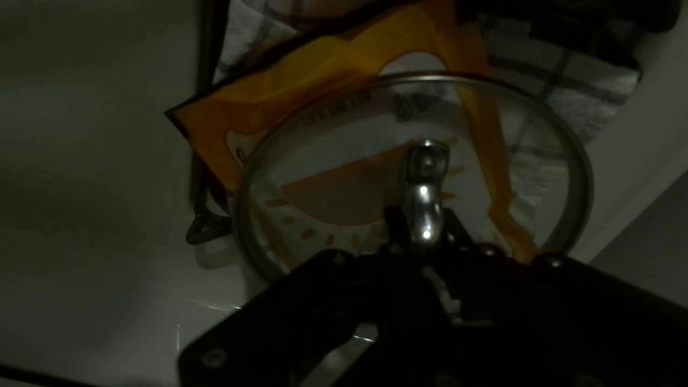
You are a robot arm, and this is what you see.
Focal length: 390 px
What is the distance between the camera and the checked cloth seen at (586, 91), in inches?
It's 6.9 inches away.

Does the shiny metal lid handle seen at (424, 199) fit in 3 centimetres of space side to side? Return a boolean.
True

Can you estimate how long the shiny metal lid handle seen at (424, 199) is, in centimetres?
close to 4.7 centimetres

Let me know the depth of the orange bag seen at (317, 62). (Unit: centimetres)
15.1 centimetres, roughly.

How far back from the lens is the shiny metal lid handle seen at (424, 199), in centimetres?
Maybe 16.0 centimetres.

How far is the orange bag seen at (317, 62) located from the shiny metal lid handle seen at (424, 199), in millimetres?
I get 69 millimetres.

